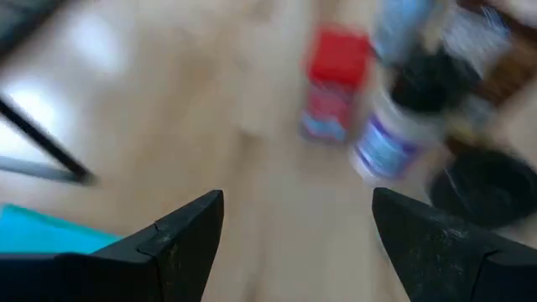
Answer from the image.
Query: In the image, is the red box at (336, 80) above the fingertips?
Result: yes
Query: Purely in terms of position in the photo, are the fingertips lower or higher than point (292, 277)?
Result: higher
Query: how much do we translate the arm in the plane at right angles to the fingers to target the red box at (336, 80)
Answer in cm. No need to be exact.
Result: 4 to the right, then 4 up
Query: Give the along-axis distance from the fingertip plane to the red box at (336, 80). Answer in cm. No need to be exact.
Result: 11
